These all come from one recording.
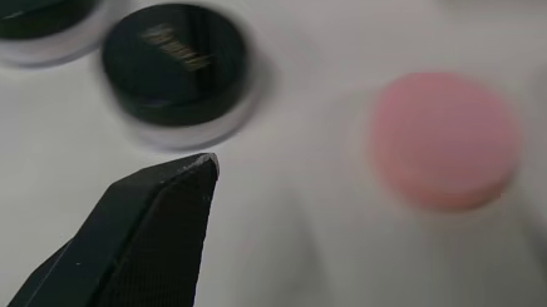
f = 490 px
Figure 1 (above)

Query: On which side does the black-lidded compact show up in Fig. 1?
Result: Left.
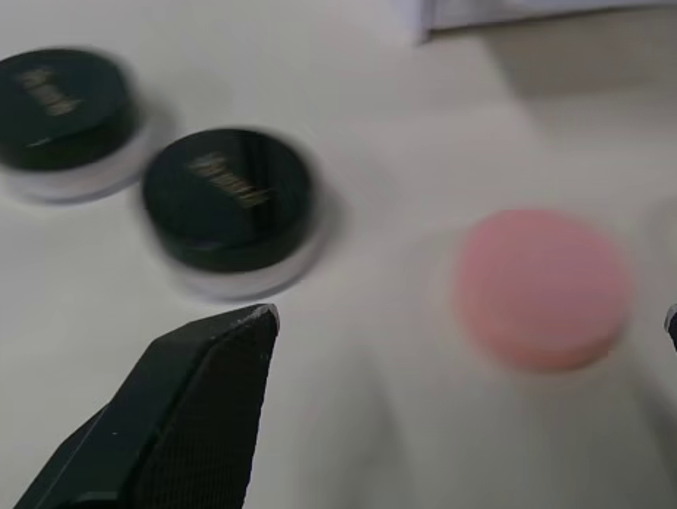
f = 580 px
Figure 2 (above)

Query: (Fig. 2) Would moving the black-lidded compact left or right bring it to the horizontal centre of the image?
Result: Right.
